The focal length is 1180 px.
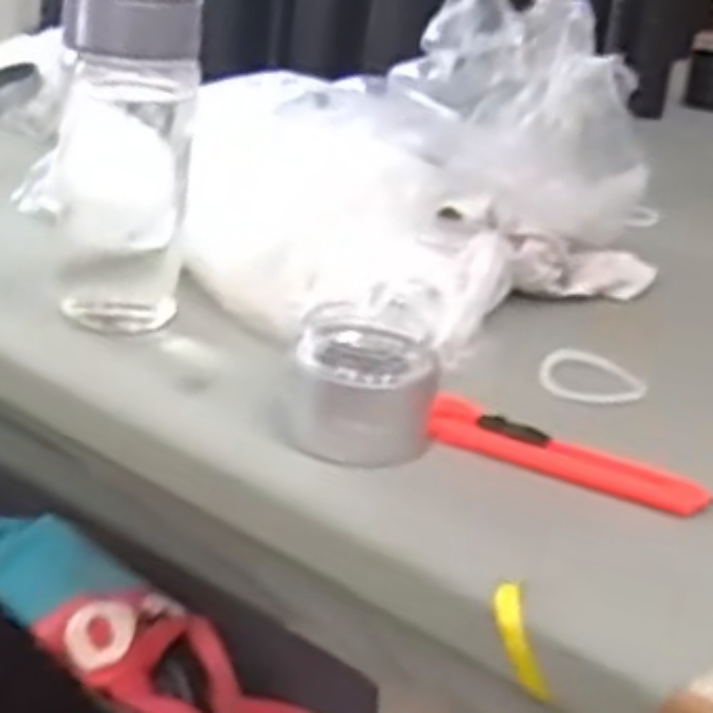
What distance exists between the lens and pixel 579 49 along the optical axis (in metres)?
0.86

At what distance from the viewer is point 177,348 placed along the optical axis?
0.62 metres

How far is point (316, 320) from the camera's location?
0.55 meters

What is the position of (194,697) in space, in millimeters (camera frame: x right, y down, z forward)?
(-80, 167, 595)

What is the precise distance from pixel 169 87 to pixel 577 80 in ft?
1.15

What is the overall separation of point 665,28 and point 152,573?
3.050ft

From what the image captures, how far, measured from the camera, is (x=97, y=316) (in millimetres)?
656

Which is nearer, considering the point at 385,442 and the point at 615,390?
the point at 385,442

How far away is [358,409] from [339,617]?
19.9cm

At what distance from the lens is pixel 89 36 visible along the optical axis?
57.3 cm

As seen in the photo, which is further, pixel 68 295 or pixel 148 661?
pixel 68 295

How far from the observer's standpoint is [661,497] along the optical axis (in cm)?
51.4

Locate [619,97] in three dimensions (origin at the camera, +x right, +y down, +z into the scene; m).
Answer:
(0.193, -0.190, 0.855)

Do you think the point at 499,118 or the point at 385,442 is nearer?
the point at 385,442

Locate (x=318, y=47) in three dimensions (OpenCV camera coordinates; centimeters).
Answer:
(-4.0, -32.7, 122.7)

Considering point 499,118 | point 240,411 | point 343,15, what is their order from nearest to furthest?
point 240,411
point 499,118
point 343,15

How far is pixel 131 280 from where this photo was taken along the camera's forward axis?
643 millimetres

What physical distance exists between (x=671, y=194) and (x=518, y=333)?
16.51 inches

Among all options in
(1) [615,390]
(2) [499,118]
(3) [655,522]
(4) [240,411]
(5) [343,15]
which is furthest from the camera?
(5) [343,15]

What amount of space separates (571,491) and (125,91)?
0.955 feet

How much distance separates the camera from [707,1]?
191.9cm

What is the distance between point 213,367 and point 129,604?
12.4 cm

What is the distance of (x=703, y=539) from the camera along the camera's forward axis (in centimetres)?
50.2
